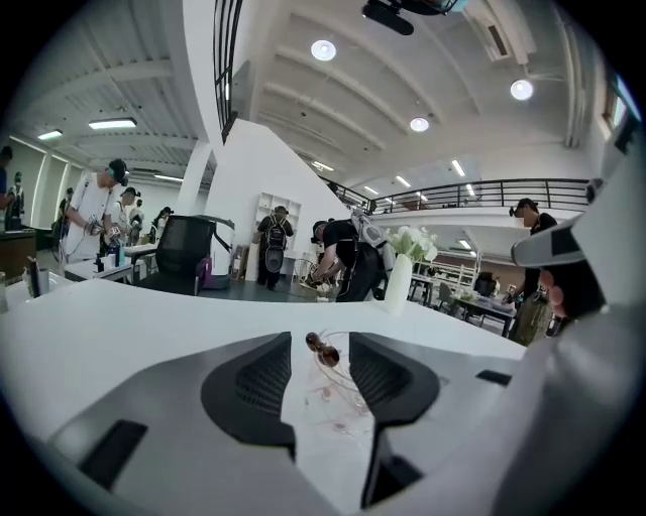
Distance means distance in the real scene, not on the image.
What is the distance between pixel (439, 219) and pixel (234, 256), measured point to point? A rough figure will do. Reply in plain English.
A straight line from pixel (439, 219) to pixel (234, 256) would be 19 ft long.
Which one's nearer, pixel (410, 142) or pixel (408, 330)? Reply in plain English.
In this photo, of pixel (410, 142) and pixel (408, 330), the one closer to the camera is pixel (408, 330).
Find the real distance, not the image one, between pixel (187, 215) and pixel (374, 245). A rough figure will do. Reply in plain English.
The 3D distance between pixel (187, 215) and pixel (374, 245) comes to 10 ft.
